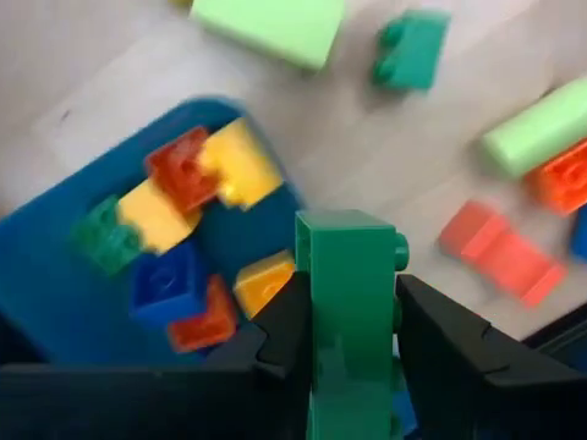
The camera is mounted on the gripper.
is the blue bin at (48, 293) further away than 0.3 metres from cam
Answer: no
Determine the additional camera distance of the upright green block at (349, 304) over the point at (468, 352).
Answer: roughly 0.023 metres
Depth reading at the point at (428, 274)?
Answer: roughly 0.242 metres
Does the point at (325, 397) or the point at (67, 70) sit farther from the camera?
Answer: the point at (67, 70)
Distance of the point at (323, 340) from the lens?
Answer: roughly 0.086 metres
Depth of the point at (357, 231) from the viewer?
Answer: roughly 0.083 metres
